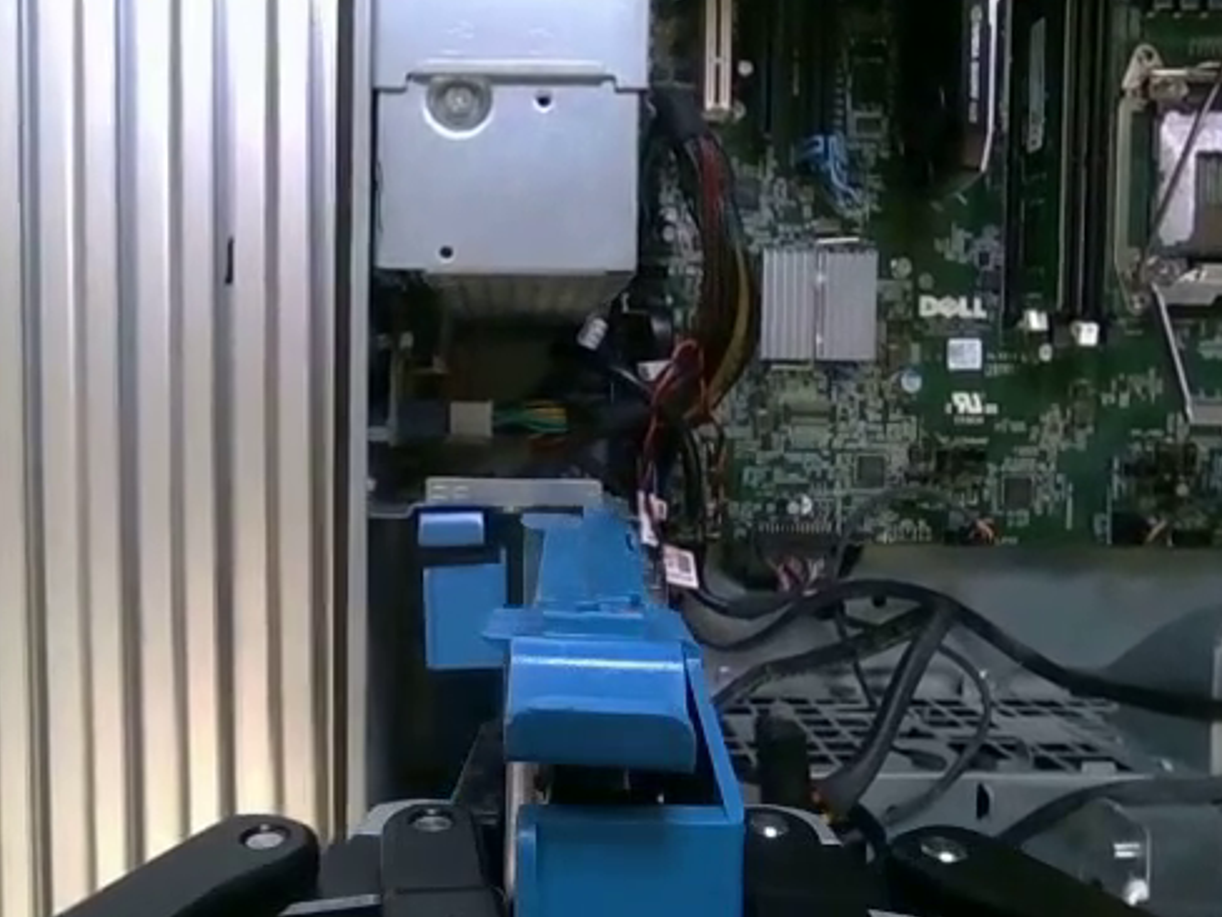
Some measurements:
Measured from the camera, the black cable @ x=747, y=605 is 38.1 cm away.
